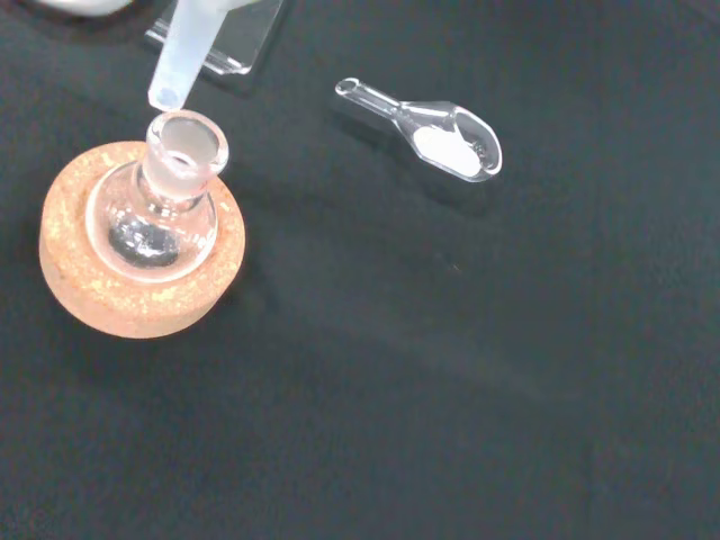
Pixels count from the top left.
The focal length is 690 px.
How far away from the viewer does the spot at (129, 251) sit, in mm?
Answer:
268mm
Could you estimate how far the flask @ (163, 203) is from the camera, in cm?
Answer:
24.9cm
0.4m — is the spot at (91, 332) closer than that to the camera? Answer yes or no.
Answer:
yes
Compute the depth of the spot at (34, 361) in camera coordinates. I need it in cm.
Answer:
27.0cm
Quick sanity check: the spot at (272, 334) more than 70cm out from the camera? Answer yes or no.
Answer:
no
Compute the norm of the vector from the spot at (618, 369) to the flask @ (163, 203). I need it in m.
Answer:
0.289m
